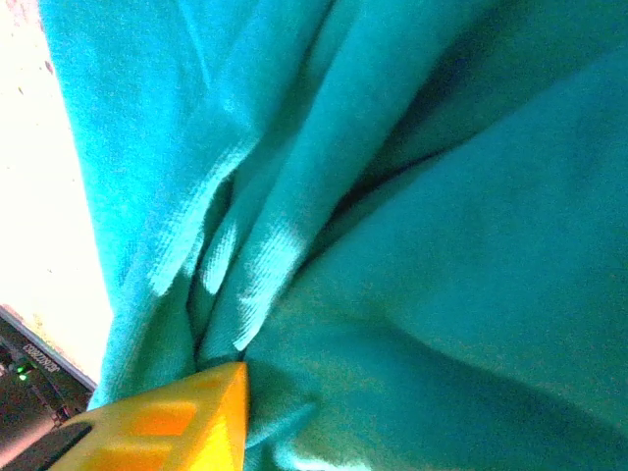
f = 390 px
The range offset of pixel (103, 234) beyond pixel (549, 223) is 38 millimetres.
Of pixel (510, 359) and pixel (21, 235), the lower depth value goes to pixel (510, 359).
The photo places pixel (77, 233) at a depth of 164 millimetres.
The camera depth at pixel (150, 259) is 88 millimetres.
